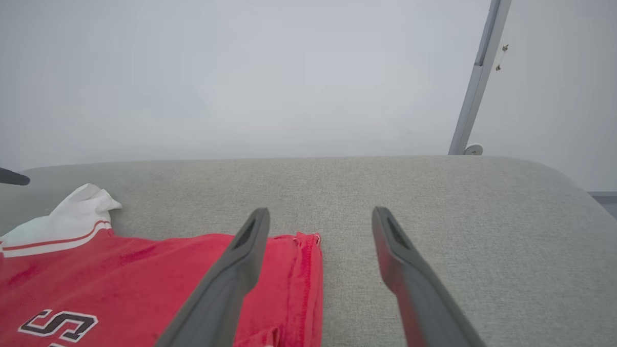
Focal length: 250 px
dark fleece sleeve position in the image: Not found
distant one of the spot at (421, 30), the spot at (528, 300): The spot at (421, 30)
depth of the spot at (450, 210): 31 cm
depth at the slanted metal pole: 51 cm
